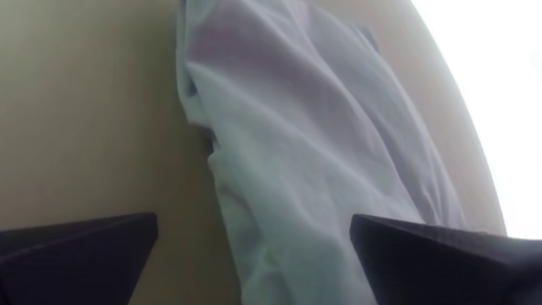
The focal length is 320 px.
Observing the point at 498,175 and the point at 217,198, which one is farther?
the point at 498,175

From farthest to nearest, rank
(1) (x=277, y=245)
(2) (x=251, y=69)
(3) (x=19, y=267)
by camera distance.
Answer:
(2) (x=251, y=69) → (1) (x=277, y=245) → (3) (x=19, y=267)

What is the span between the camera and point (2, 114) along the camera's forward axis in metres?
0.118

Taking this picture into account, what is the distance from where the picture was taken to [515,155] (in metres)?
0.518

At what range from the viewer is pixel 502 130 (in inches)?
21.18

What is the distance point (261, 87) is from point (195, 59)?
0.035 m

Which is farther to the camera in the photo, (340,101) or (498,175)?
(498,175)

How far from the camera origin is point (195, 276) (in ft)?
0.493

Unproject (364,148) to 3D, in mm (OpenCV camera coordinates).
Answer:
(51, -2, 166)

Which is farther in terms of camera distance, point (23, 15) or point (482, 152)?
point (482, 152)

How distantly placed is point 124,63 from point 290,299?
155mm

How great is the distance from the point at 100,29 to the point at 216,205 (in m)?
0.131

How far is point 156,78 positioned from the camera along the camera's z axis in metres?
0.176

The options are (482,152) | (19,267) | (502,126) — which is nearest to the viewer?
(19,267)

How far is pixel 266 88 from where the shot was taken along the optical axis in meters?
0.151

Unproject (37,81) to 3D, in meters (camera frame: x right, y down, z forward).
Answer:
(-0.128, -0.038, 0.134)

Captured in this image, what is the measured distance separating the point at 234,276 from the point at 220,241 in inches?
0.82

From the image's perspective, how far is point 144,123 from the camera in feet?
0.536

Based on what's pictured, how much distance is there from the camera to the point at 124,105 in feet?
0.525

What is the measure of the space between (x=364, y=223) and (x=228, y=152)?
6.2 centimetres

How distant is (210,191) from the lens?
0.562 feet

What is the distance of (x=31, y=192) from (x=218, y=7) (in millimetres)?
131

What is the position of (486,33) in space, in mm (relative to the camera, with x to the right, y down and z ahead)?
(480, -256, 535)
